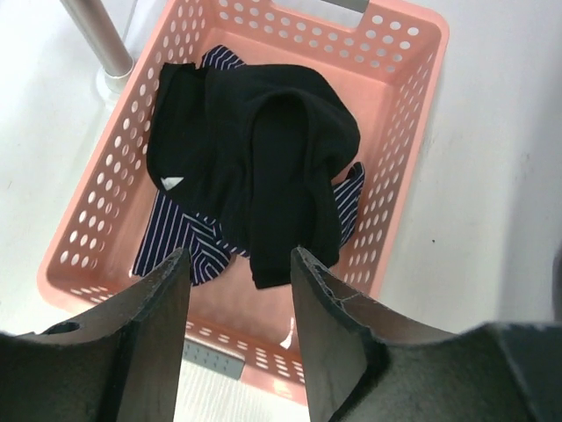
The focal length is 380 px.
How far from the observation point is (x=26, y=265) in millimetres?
304

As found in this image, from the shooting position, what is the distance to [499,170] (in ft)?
1.21

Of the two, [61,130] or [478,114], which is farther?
[478,114]

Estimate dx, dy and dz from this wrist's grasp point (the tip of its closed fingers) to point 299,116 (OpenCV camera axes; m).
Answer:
(0.026, -0.070, 0.065)

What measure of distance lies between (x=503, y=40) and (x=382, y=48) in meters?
0.15

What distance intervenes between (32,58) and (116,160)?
0.597ft

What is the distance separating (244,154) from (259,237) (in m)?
0.06

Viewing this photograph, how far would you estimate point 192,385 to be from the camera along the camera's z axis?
0.978 ft

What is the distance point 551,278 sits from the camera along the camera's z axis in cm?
34.9

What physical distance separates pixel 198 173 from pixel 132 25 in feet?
0.62

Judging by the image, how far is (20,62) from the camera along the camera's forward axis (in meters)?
0.34

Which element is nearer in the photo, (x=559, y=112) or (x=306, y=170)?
(x=306, y=170)

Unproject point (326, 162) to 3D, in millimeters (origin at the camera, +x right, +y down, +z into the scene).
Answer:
(24, -27, 213)

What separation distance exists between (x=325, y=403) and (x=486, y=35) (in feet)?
1.41

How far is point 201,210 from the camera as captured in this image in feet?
0.89

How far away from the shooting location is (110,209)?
11.25 inches

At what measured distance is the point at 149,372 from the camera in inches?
3.04

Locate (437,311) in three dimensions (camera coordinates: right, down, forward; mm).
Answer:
(131, 85, 332)

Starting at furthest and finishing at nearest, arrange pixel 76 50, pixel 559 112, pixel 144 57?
1. pixel 559 112
2. pixel 76 50
3. pixel 144 57

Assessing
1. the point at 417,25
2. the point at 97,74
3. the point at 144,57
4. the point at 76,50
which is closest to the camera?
the point at 144,57

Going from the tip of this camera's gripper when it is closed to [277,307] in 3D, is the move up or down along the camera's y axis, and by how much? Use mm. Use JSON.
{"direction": "down", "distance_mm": 63}

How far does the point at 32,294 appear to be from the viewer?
0.30m

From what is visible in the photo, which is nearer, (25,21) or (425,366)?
(425,366)

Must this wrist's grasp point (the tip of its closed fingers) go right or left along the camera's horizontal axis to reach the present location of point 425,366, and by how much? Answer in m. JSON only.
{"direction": "right", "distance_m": 0.033}

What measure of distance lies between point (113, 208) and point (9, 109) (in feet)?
0.53

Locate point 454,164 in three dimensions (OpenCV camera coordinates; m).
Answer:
(0.158, -0.042, 0.365)

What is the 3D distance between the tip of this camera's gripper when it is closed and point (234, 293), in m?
0.18
